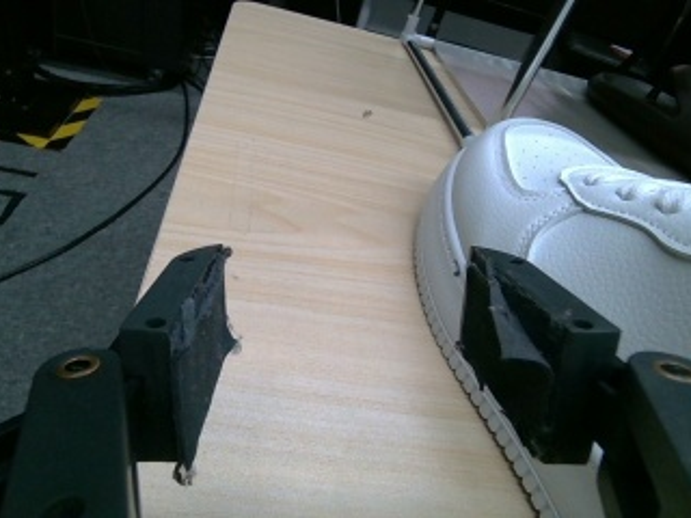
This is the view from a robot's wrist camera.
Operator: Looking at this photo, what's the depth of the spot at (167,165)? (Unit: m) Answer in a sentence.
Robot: The depth is 1.3 meters.
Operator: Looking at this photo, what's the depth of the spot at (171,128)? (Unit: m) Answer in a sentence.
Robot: The depth is 1.4 meters.
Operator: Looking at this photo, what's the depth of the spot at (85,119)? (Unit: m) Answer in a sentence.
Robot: The depth is 1.3 meters.
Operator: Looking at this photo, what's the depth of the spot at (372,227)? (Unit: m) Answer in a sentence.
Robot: The depth is 0.2 meters.
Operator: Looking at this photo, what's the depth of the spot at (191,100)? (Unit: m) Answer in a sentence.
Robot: The depth is 1.6 meters.
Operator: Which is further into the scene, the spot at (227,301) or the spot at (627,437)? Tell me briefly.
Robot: the spot at (227,301)
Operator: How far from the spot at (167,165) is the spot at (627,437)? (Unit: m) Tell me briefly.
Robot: Close to 1.3 meters.
